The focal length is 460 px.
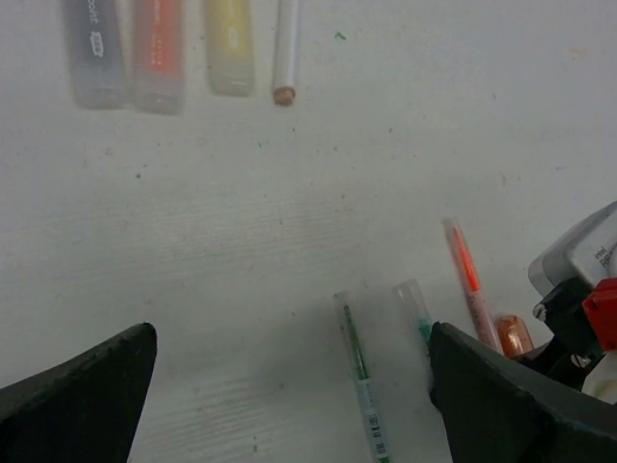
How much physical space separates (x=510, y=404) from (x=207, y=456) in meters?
0.197

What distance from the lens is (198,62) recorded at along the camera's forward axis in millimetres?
268

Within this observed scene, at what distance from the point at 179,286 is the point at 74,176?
7.6cm

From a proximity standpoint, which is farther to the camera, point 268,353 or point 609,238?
point 268,353

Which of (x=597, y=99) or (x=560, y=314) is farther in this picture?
(x=597, y=99)

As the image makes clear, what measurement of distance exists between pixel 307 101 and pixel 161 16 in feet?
0.306

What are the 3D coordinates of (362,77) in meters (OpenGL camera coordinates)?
(0.036, 0.101, -0.309)

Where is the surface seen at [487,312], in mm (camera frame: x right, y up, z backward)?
(122, -56, -309)

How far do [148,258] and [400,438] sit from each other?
185 mm

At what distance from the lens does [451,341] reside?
12.4cm

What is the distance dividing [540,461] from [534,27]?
1.291ft

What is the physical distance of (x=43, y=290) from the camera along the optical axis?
0.735ft

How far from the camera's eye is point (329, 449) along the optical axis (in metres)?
0.263

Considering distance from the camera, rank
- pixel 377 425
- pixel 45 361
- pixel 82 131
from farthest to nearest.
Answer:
pixel 377 425 → pixel 82 131 → pixel 45 361

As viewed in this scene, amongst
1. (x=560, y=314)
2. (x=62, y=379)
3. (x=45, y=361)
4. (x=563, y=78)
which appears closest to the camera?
(x=62, y=379)

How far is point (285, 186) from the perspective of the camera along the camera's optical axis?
27.7 cm

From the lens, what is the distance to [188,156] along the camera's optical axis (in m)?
0.259

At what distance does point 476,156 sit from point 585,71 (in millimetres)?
154

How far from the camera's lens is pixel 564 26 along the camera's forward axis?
39.2cm

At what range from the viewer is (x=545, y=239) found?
349 millimetres

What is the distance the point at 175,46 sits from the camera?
0.844 feet

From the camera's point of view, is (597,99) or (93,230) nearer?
(93,230)

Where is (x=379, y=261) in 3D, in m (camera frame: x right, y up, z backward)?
(0.045, -0.019, -0.293)
